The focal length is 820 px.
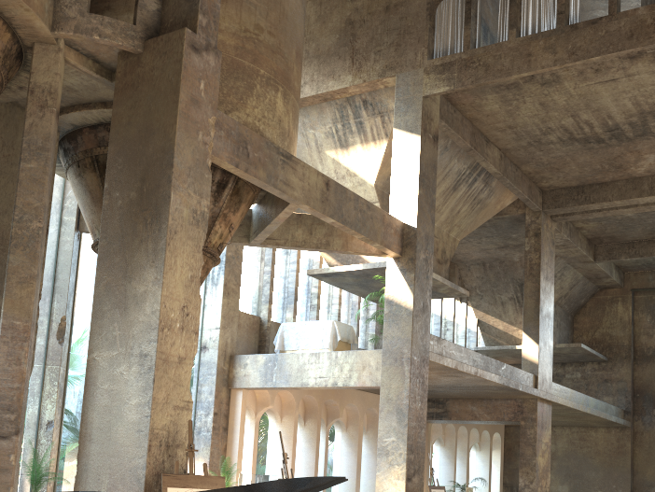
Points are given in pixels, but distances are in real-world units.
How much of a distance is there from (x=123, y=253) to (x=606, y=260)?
20.2 metres

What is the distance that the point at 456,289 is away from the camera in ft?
64.4

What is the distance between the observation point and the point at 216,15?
1007cm

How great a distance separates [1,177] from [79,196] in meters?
1.41

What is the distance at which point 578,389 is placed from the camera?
29.1 meters

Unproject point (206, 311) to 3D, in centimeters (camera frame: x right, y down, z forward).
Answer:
(-261, 141, 1766)

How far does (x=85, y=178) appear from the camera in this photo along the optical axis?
12333 millimetres

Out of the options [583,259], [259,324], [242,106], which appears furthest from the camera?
[583,259]

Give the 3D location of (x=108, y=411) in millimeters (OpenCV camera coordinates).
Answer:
(-2381, 1789, 8766)

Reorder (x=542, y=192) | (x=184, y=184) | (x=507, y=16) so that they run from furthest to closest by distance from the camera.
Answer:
(x=542, y=192)
(x=507, y=16)
(x=184, y=184)

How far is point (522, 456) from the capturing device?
2034cm

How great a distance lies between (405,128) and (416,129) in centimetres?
25

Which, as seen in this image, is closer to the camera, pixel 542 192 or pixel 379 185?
pixel 379 185

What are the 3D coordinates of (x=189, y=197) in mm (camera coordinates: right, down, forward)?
(-1536, -528, 9312)

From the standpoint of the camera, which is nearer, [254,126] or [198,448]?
[254,126]

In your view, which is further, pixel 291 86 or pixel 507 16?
pixel 507 16

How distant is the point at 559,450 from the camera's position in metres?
28.9

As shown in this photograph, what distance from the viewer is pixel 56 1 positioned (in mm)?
9718

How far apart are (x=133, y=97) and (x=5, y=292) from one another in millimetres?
2680

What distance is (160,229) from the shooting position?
9.01 metres

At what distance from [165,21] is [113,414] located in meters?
4.65

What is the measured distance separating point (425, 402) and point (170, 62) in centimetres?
809

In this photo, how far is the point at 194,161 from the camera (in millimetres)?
9445
